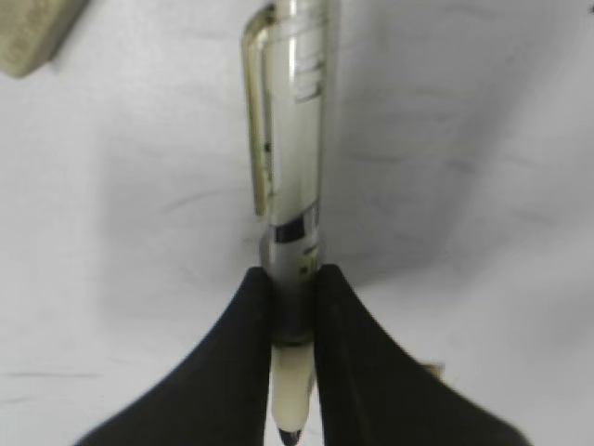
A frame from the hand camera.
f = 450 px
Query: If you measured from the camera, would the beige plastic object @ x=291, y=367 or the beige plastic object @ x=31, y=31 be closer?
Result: beige plastic object @ x=31, y=31
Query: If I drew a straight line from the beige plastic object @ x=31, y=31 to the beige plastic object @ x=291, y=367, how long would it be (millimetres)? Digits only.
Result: 102
